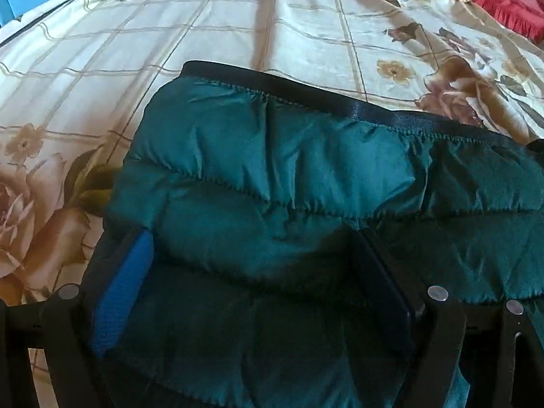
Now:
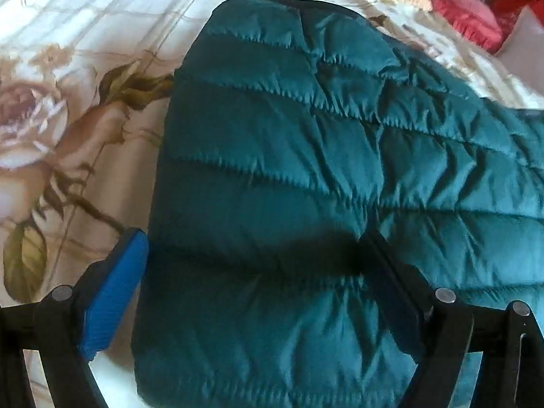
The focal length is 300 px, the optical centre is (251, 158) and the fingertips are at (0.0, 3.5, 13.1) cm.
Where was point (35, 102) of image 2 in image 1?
[9, 202]
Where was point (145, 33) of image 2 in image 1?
[118, 100]
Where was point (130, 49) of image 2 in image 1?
[99, 126]
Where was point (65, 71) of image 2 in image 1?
[35, 161]
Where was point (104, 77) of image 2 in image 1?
[70, 169]
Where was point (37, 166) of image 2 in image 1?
[9, 281]
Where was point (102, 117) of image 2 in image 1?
[62, 228]
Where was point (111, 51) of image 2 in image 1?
[80, 132]
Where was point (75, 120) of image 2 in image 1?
[40, 229]
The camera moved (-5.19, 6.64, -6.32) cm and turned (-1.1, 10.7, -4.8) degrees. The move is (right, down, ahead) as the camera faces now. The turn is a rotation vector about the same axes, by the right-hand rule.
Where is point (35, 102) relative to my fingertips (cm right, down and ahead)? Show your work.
Same point in image 1: (9, 202)
Lens distortion: too large to triangulate
Depth by eye: about 21.7 cm
Right of the camera: about -19.5 cm
Down from the camera: about -5.1 cm
Offset = (right, down, depth) - fingertips = (-19.5, -5.1, 21.7) - (0.0, 3.5, 13.1) = (-19.5, -8.6, 8.6) cm
Between the fingers? no
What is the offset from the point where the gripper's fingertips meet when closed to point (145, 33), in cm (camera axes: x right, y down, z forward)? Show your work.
Same point in image 1: (118, 100)
Lens distortion: significant, but it mostly cancels in the depth
Without the rotation = (118, 100) rotated by (1.1, -10.7, 4.8) degrees = (50, 73)
Parallax in x = 50 - 145 = -95 px
Pixels from centre = 50 - 251 = -201 px
Depth = (focal length * move right - pixels from centre * move ahead) / parallax = (300 * (-5.19) - (-201) * (-6.32)) / (-95) = (-1557 - 1270.32) / (-95) = -2827.32 / (-95) = 29.8 cm
Right of the camera: about -11.7 cm
Down from the camera: about -13.8 cm
Offset = (right, down, depth) - fingertips = (-11.7, -13.8, 29.8) - (0.0, 3.5, 13.1) = (-11.7, -17.3, 16.7) cm
Between the fingers? no
